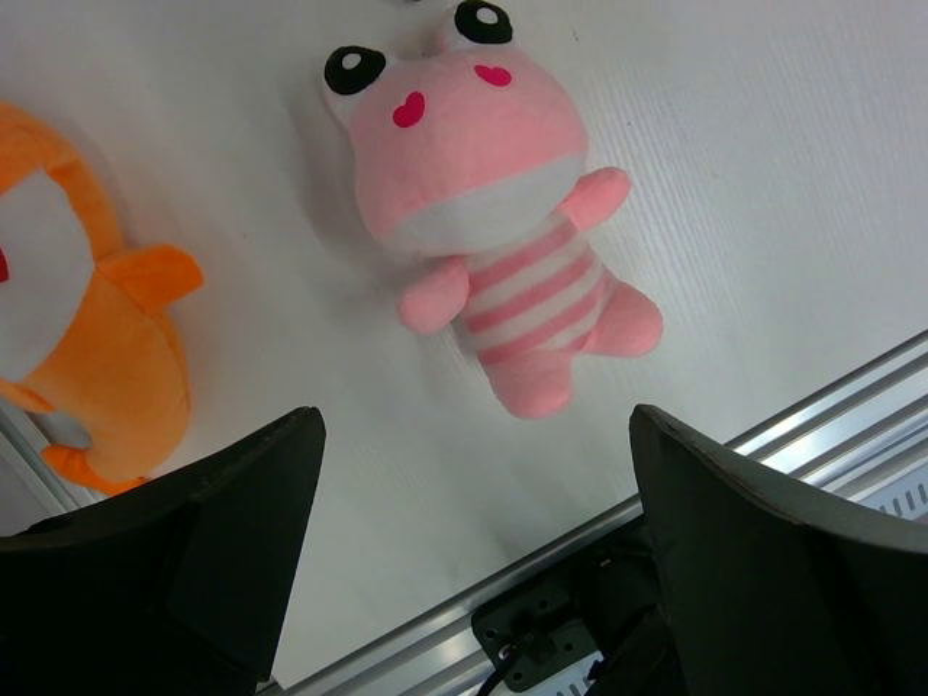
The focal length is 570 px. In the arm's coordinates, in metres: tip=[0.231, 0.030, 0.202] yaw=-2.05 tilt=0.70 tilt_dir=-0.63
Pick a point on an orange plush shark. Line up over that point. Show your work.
Orange plush shark: pixel (92, 351)
Going straight down, the gripper lands at: (437, 325)
Error right in the picture ≈ -0.153 m
Error up in the picture ≈ 0.003 m
Picture right, in the arm's axes = (cos(yaw), sin(yaw)) = (cos(-2.05), sin(-2.05)) = (-0.461, -0.887)
Picture up, in the arm's axes = (-sin(yaw), cos(yaw)) = (0.887, -0.461)
Move = error right * picture right + error up * picture up = -0.153 * (-0.461, -0.887) + 0.003 * (0.887, -0.461) = (0.073, 0.134) m
Target = tip + move = (0.231, 0.030) + (0.073, 0.134) = (0.304, 0.164) m
Distance to move = sqrt(0.073^2 + 0.134^2) = 0.153 m
Lined up before moving (within 0.02 m)? 0.153 >= 0.02, so no
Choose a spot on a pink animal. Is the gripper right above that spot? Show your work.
Pink animal: pixel (469, 138)
Going straight down, the gripper lands at: (437, 325)
Error right in the picture ≈ 0.010 m
Error up in the picture ≈ 0.090 m
Picture right, in the arm's axes = (cos(yaw), sin(yaw)) = (cos(-2.05), sin(-2.05)) = (-0.461, -0.887)
Picture up, in the arm's axes = (-sin(yaw), cos(yaw)) = (0.887, -0.461)
Move = error right * picture right + error up * picture up = 0.010 * (-0.461, -0.887) + 0.090 * (0.887, -0.461) = (0.075, -0.050) m
Target = tip + move = (0.231, 0.030) + (0.075, -0.050) = (0.306, -0.020) m
Distance to move = sqrt(0.075^2 + (-0.050)^2) = 0.090 m
Lined up (within 0.02 m)? 0.090 >= 0.02, so no
